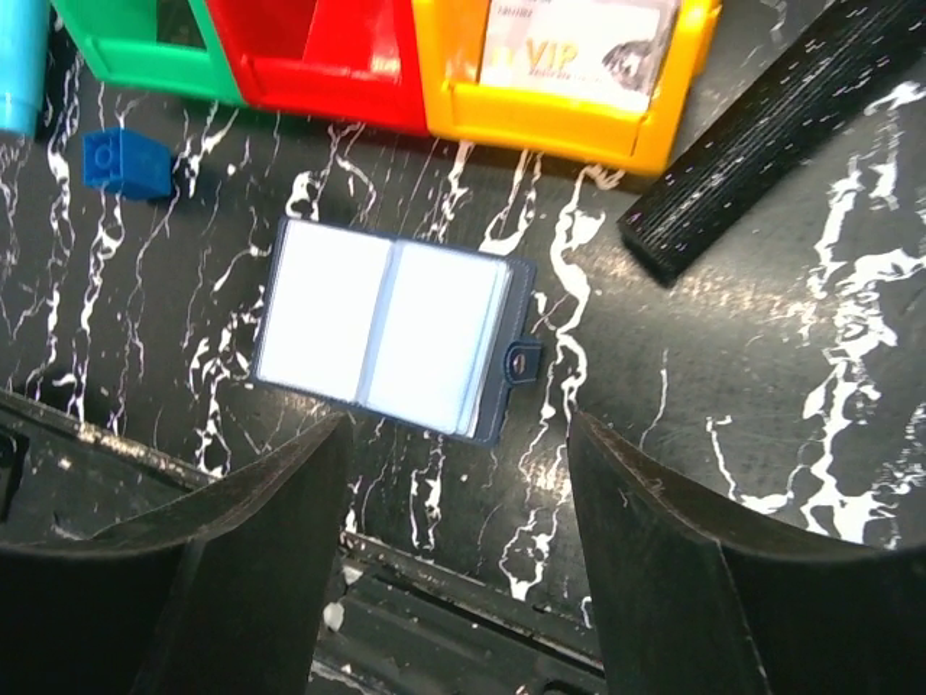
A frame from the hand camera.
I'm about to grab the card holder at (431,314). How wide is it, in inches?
~3.9 in

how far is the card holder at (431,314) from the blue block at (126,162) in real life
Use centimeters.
~21.6 cm

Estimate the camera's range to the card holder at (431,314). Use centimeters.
~31.2 cm

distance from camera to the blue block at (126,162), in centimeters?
~34.6 cm

